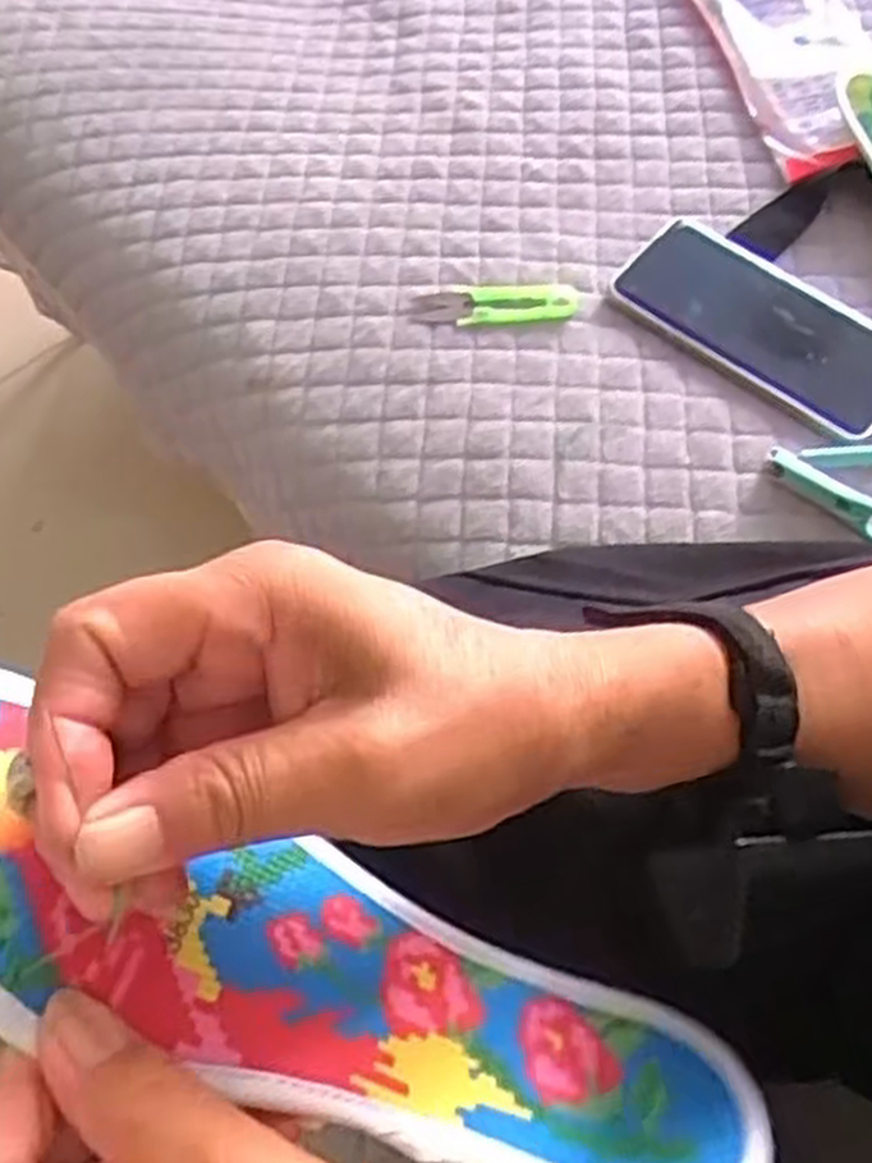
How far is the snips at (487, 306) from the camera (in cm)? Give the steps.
Edge pixels: (410, 307), (582, 305)
Actual span ~ 9.7 cm
Span in the image = sqrt((582 - 410)**2 + (307 - 305)**2) = 172 px
Focal length ~ 1020 px
Depth = focal length * actual span / span in the image = 1020 * 9.7 / 172 = 57.5 cm
